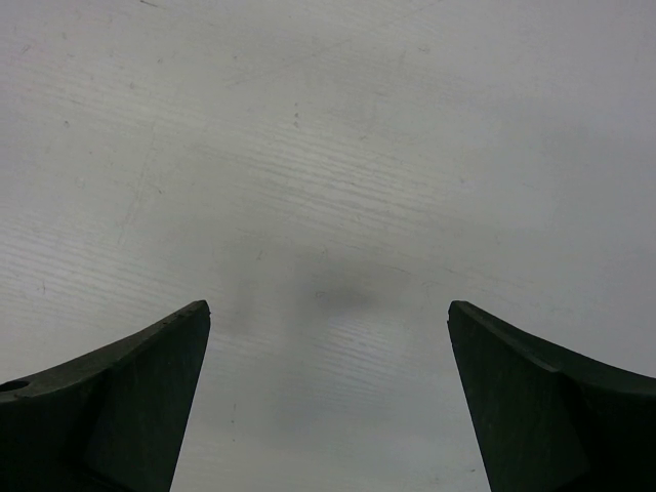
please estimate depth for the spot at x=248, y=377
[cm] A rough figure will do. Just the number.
22
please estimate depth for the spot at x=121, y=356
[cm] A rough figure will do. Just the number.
9
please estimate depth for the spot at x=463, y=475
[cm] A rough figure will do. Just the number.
24
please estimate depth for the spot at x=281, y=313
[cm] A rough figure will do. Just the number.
22
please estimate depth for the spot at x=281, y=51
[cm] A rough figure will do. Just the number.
22
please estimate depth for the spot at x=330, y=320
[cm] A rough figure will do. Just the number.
23
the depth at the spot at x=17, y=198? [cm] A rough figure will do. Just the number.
21
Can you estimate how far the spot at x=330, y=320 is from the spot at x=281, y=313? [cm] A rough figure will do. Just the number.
3
